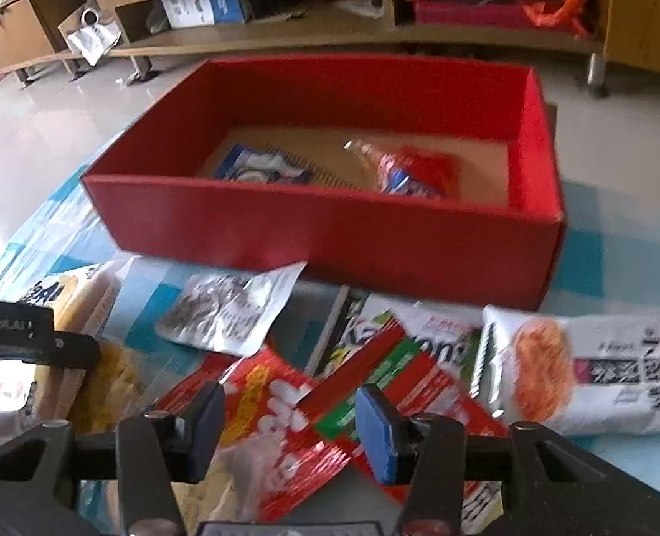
Pixel <84, 332> is how far from the camera?
Answer: 22.1 centimetres.
Compared with pixel <329, 355>, is pixel <317, 168> closer to the camera? (Y/N)
Answer: N.
How far is pixel <157, 84> from where the picture was taken?
Answer: 109.5 centimetres.
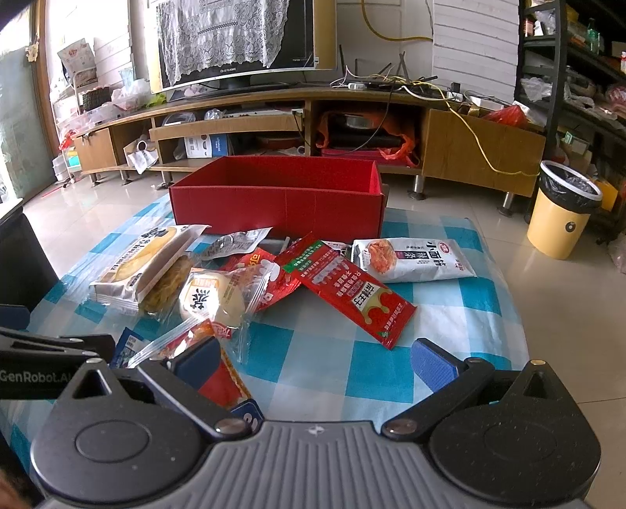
Pixel <343, 330> is how far from the camera?
Answer: 26.2 centimetres.
Compared with pixel <111, 140>, is pixel <455, 332> closer to the camera? (Y/N)
Answer: Y.
How far is pixel <150, 201> from where the picture was taken?
Answer: 112.2 centimetres.
